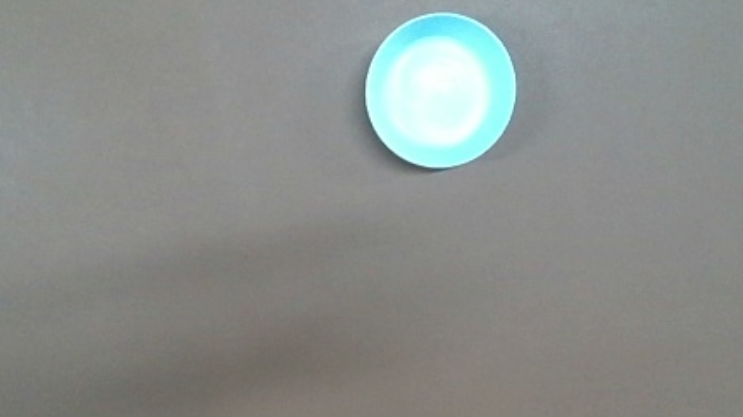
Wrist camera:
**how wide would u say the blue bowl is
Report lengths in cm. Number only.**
12.1

